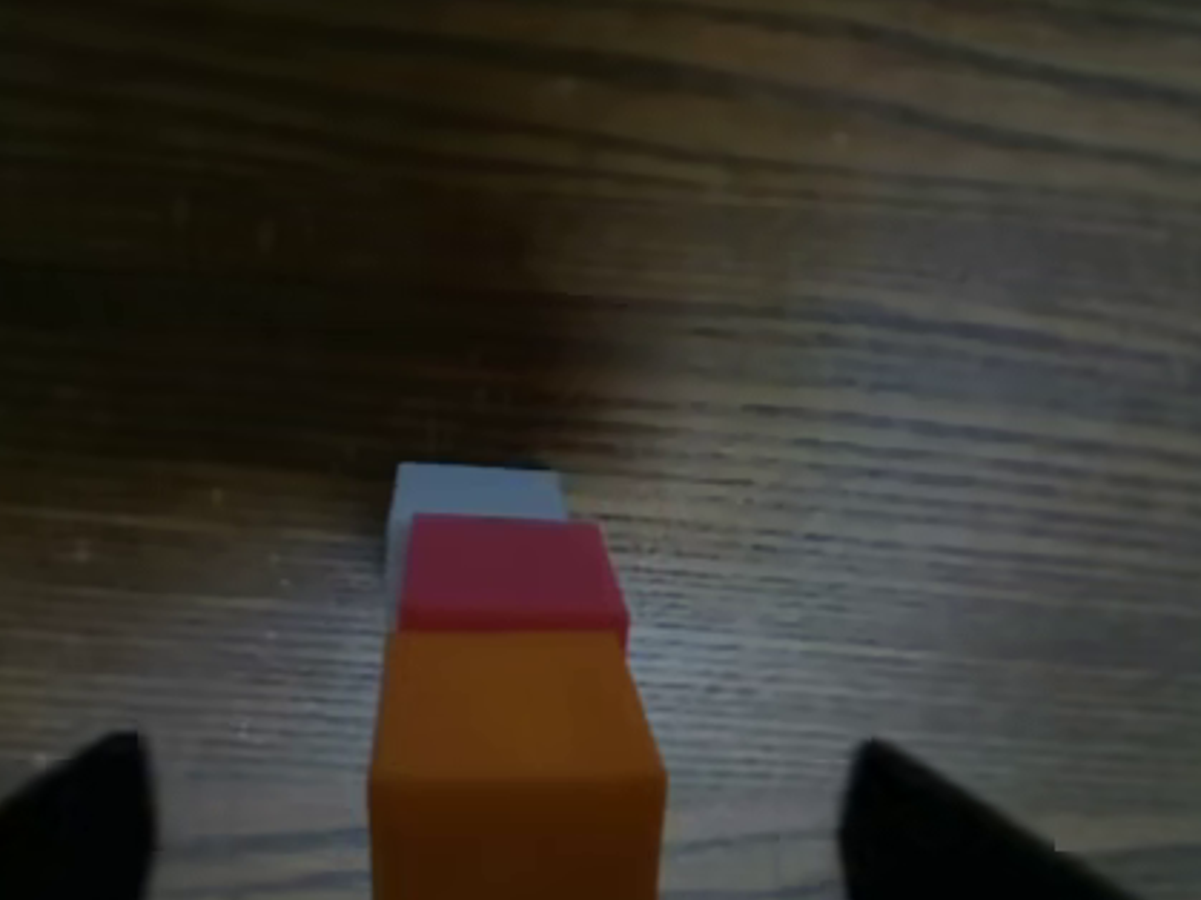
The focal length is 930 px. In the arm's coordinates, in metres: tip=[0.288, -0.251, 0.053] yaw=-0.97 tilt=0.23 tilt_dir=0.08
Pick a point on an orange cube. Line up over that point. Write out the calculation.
Orange cube: at (514, 755)
Where the gripper would land: (486, 796)
Error right in the image ≈ 0.002 m
Error up in the image ≈ 0.012 m
Image right, in the arm's axes = (cos(yaw), sin(yaw)) = (cos(-0.97), sin(-0.97)) = (0.565, -0.825)
Image up, in the arm's axes = (-sin(yaw), cos(yaw)) = (0.825, 0.565)
Move = error right * image right + error up * image up = 0.002 * (0.565, -0.825) + 0.012 * (0.825, 0.565) = (0.011, 0.005) m
Target = tip + move = (0.288, -0.251) + (0.011, 0.005) = (0.299, -0.246) m
Distance to move = sqrt(0.011^2 + 0.005^2) = 0.012 m
Lined up before moving (within 0.02 m)? 0.012 < 0.02, so yes
